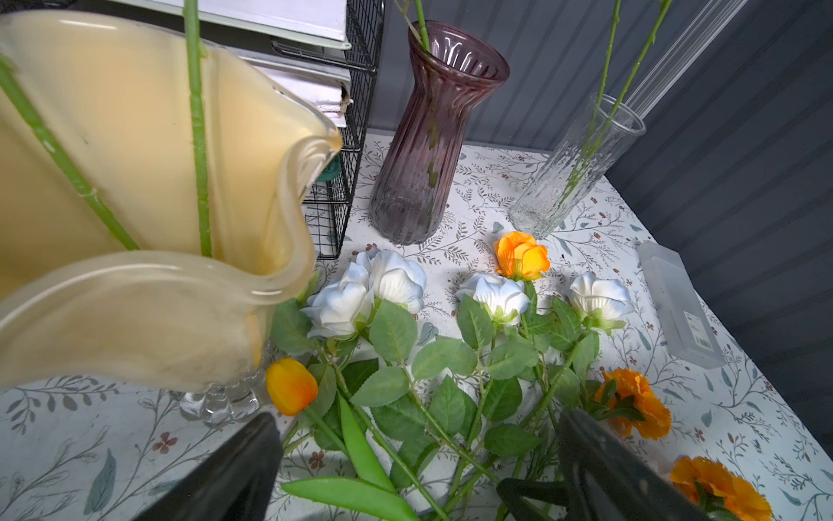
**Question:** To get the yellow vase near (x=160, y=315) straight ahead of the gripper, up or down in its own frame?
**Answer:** up

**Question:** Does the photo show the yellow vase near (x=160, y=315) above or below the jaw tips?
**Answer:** above

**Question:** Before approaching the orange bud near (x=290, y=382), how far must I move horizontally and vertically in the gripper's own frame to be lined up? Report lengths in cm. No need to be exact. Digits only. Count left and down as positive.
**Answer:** (10, 10)

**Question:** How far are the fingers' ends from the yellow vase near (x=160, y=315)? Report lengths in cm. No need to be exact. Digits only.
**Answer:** 8

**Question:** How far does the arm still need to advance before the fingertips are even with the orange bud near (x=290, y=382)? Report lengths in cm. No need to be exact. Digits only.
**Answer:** 11

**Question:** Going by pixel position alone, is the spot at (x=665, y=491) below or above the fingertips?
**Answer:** below

